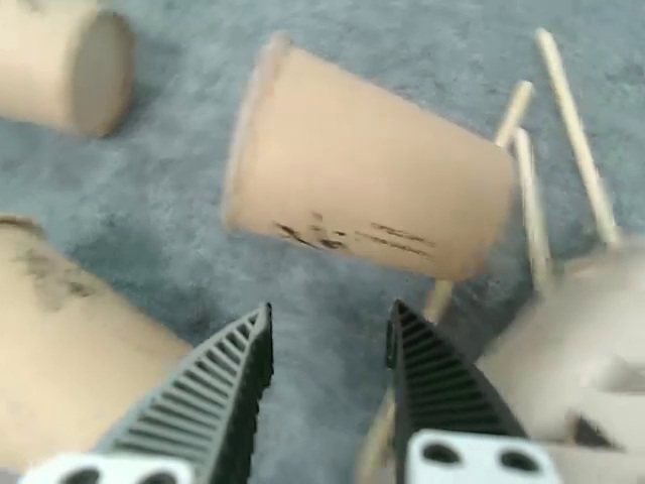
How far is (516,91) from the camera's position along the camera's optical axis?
0.222 metres

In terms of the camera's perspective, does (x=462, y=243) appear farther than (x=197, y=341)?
No

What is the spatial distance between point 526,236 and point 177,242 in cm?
15.2

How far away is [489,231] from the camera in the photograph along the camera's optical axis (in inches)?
5.74

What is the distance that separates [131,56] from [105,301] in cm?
12.2

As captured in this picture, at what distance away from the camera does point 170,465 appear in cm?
7.1

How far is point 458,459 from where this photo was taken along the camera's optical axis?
7.3 centimetres

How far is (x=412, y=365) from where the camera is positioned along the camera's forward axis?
10.2 cm

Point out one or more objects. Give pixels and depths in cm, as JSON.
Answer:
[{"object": "paper cup", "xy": [373, 197], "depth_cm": 14.1}]

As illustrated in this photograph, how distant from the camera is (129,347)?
137 mm

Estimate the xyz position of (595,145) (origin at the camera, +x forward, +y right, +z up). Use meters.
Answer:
(0.213, 0.128, 0.045)

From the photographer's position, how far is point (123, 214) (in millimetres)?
200

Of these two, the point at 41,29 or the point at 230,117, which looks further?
the point at 230,117

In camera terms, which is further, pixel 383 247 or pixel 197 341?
pixel 197 341

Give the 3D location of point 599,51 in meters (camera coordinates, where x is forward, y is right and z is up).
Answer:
(0.230, 0.140, 0.096)

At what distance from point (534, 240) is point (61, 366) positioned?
0.601 ft

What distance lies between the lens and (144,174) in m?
0.206

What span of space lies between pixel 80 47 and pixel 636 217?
0.781ft
